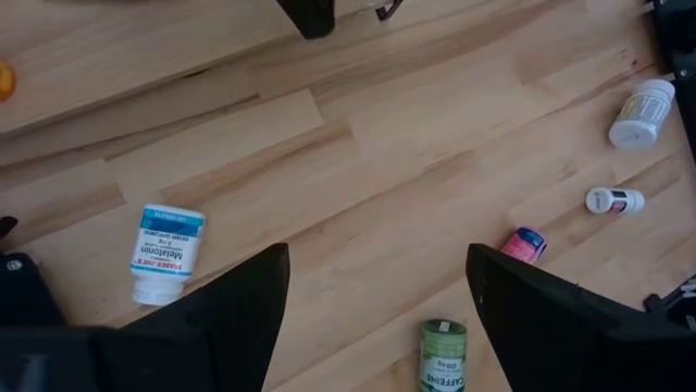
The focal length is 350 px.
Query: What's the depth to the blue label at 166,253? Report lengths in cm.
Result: The camera is 29.9 centimetres from the blue label at 166,253.
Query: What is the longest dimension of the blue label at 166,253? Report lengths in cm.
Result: My estimate is 8.5 centimetres.
